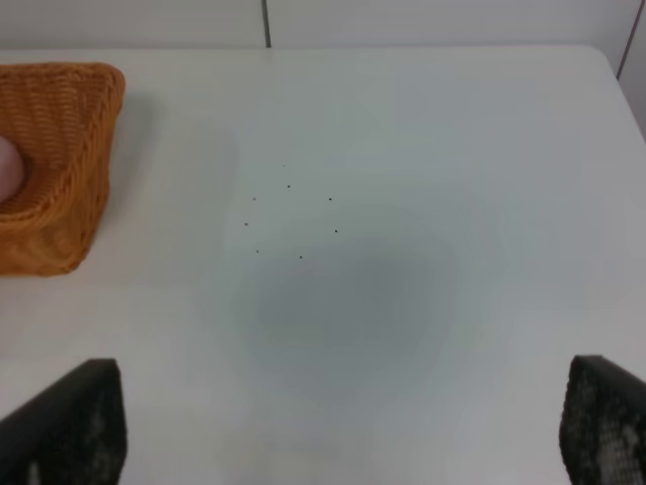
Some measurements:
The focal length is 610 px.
[INFO] farther object (point (593, 337) | point (462, 34)): point (462, 34)
[INFO] farther object (point (316, 322) | point (390, 154)): point (390, 154)
[INFO] distance from camera to point (540, 325): 447 mm
[INFO] camera depth of point (86, 322): 449 mm
[INFO] depth at point (391, 364): 425 mm
[INFO] point (86, 322) to point (316, 322) dist: 167 mm
